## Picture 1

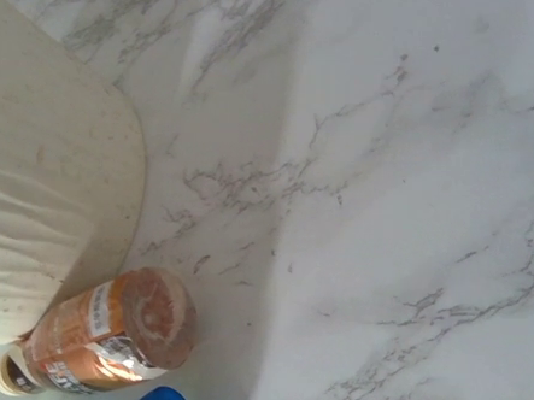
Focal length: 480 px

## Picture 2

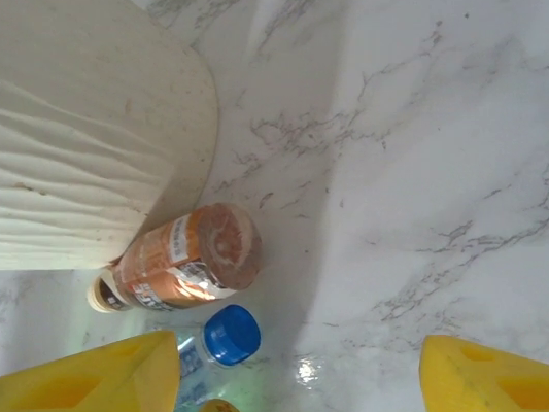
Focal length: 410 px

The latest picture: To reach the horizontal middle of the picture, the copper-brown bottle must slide right.
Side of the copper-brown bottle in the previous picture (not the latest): left.
